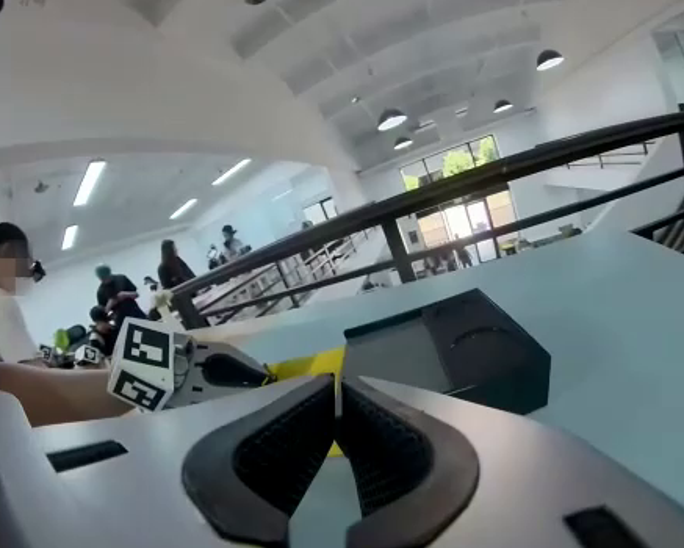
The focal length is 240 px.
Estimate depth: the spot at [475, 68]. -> Around 3863 mm
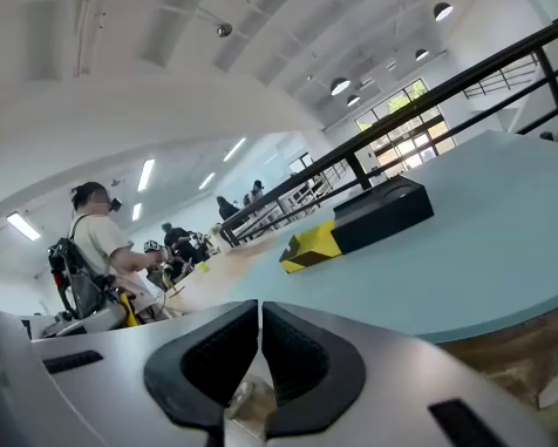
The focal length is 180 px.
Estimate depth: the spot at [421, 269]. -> Around 273 mm
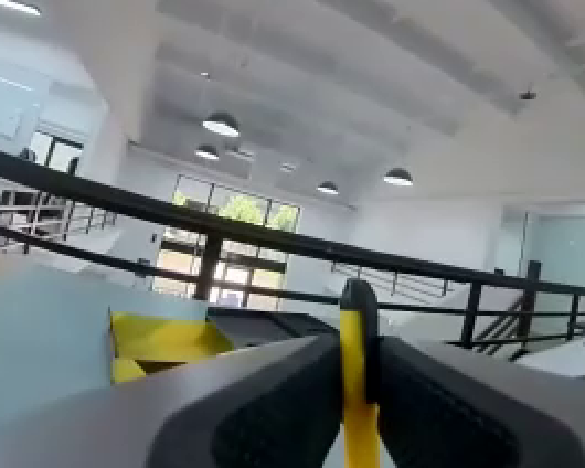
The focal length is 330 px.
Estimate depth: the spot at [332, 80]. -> Around 4665 mm
